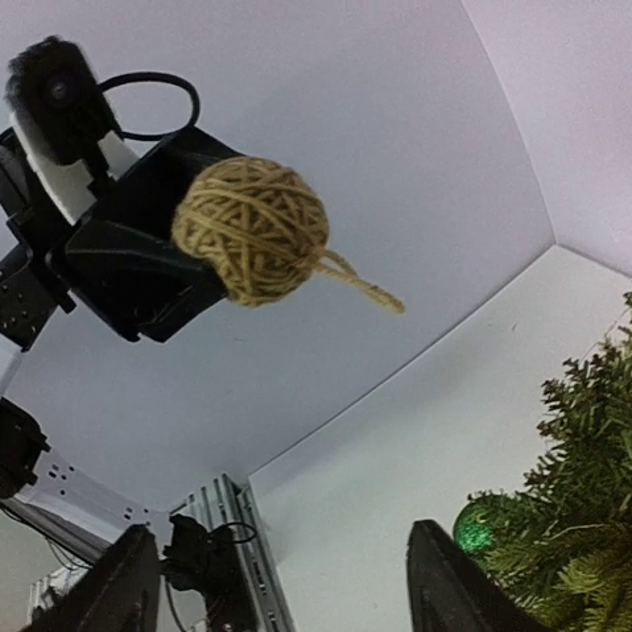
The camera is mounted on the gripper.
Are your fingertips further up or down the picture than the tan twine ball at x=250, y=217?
Down
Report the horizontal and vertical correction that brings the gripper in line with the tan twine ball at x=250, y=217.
Left: 0.4 inches / up: 2.1 inches
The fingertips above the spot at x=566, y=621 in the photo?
Yes
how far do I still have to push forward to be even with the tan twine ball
Around 3.1 inches
